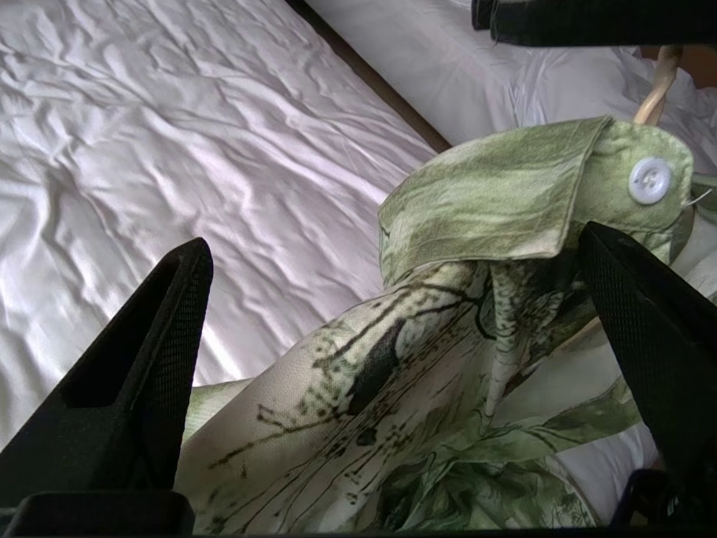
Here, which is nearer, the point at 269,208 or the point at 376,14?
the point at 269,208

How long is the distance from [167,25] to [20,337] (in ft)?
1.905

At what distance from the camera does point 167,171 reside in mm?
584

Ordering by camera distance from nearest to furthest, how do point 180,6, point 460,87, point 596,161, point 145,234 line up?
1. point 596,161
2. point 145,234
3. point 180,6
4. point 460,87

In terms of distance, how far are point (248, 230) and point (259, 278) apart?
6.8cm

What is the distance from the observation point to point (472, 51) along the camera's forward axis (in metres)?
1.400

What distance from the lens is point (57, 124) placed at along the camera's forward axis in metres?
0.563

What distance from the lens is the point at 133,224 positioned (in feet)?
1.702

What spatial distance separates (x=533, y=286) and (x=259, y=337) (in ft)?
1.252

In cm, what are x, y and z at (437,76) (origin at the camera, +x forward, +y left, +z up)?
(147.1, -23.0, 55.8)

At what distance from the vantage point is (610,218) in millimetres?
140

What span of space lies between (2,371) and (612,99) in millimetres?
1324

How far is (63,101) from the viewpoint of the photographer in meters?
0.589

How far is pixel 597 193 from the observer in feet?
0.452

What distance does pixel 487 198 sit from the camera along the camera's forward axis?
146mm

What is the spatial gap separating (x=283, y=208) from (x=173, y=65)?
0.297 metres

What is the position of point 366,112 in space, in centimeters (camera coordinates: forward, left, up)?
(86.2, -1.4, 26.7)

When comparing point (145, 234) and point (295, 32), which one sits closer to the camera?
point (145, 234)

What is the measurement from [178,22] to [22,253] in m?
0.523

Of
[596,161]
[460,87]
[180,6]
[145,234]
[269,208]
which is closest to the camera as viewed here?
[596,161]

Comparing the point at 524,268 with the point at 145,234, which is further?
the point at 145,234

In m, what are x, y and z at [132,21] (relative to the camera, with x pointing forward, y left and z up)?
(0.756, 0.341, 0.373)

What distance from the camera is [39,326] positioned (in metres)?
0.412
